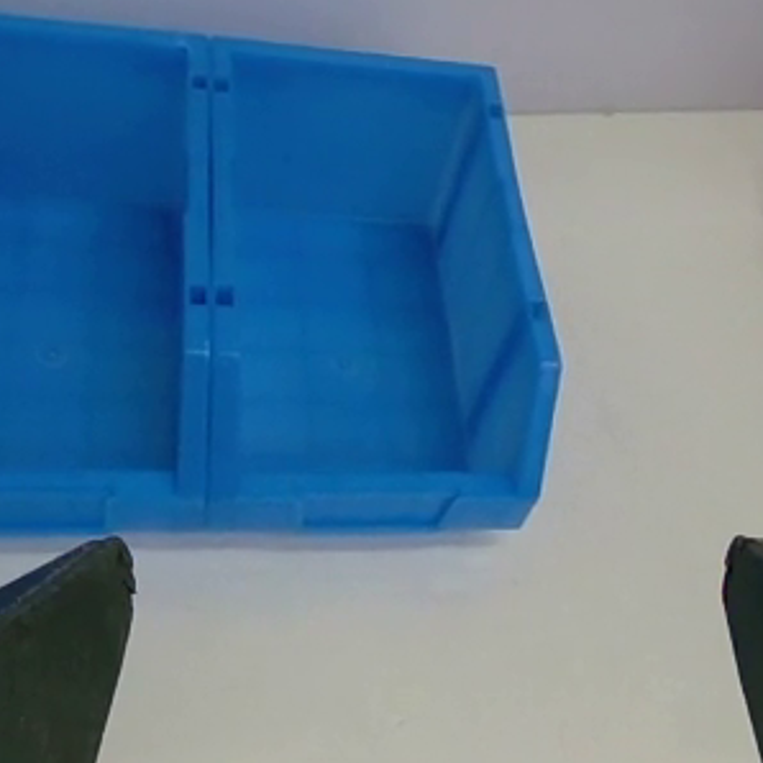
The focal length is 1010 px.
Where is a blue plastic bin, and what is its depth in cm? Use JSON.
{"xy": [387, 364], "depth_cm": 55.8}
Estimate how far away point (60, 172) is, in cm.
55.1
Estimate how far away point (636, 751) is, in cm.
47.0
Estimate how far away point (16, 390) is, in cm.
50.1
